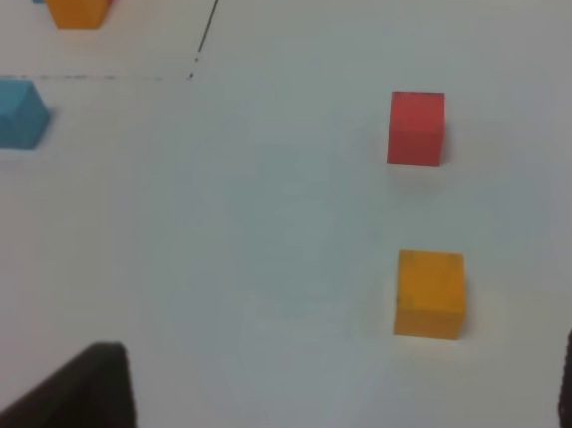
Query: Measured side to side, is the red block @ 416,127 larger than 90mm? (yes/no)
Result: No
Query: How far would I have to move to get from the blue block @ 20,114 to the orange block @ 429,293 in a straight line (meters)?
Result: Roughly 0.339m
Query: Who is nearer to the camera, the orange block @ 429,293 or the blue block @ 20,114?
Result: The orange block
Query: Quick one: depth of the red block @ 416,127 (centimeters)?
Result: Roughly 43.9cm
